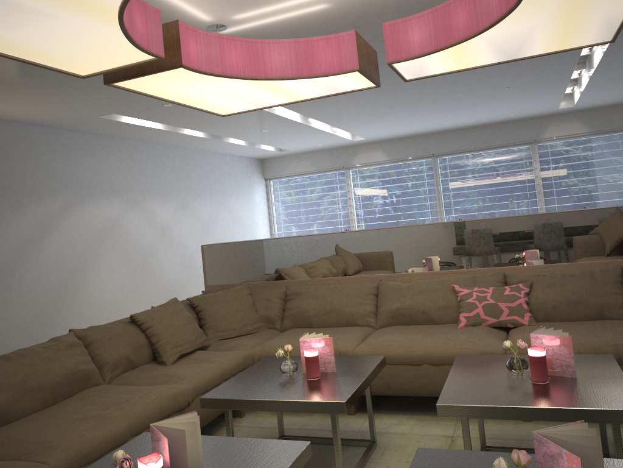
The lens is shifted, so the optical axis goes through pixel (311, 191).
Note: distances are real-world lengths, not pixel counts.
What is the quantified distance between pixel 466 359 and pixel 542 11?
1.57m

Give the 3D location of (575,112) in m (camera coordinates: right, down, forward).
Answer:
(4.52, -1.35, 9.19)

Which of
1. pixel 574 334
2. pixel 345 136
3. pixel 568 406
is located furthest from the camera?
pixel 345 136

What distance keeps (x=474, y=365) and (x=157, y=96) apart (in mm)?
2174

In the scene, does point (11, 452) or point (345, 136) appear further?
point (345, 136)

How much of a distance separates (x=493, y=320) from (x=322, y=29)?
2.33 metres

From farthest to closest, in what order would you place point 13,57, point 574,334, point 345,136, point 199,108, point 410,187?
point 410,187 > point 345,136 > point 199,108 > point 574,334 > point 13,57

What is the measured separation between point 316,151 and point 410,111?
355 centimetres

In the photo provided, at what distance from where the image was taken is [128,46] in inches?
87.2

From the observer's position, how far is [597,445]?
47.4 inches

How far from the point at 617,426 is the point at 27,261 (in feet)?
18.7

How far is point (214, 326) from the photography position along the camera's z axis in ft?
11.5

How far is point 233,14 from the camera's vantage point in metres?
3.52

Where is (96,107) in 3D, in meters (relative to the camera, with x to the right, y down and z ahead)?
(-2.22, -0.87, 5.56)

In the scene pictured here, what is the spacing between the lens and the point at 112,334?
9.65 feet

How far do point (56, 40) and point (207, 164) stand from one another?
24.0 feet

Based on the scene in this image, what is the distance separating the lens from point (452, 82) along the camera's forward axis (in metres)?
6.09

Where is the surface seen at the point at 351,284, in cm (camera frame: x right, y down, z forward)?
(27, 63, 366)

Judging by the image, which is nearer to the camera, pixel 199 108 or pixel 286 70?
pixel 286 70

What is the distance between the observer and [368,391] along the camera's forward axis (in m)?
2.61

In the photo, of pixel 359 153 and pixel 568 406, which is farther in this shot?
pixel 359 153

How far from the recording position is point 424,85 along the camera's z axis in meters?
6.10

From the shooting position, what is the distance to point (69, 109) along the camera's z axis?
554cm
